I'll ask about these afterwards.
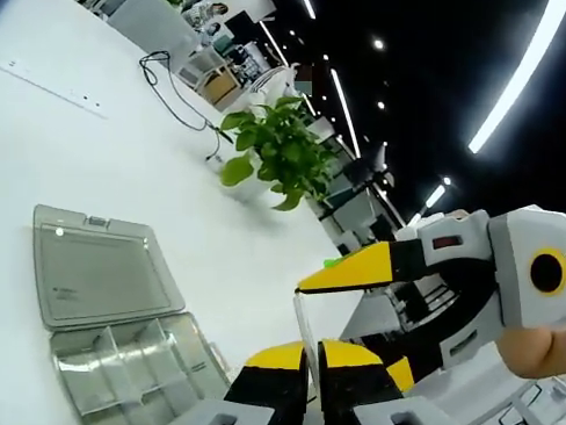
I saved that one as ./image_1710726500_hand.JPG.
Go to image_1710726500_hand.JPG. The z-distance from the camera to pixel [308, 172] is 0.63 meters.
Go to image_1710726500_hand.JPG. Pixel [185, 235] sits 0.38 meters from the camera.
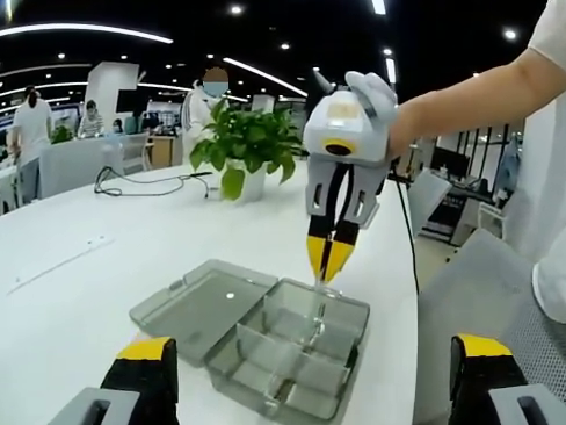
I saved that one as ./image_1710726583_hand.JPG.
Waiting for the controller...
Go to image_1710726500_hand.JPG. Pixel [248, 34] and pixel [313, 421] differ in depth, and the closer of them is pixel [313, 421].
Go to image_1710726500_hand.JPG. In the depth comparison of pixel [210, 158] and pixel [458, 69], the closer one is pixel [210, 158].
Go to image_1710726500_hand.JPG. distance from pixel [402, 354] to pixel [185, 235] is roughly 0.36 meters
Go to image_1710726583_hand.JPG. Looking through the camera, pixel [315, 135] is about 0.20 meters away.
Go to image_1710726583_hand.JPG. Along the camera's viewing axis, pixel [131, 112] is 3.10 meters out.
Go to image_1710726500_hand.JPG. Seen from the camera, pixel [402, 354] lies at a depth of 0.10 meters.
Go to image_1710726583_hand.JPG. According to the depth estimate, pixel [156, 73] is 4.29 meters from the camera.
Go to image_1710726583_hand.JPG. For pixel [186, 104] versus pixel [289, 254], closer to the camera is pixel [289, 254].
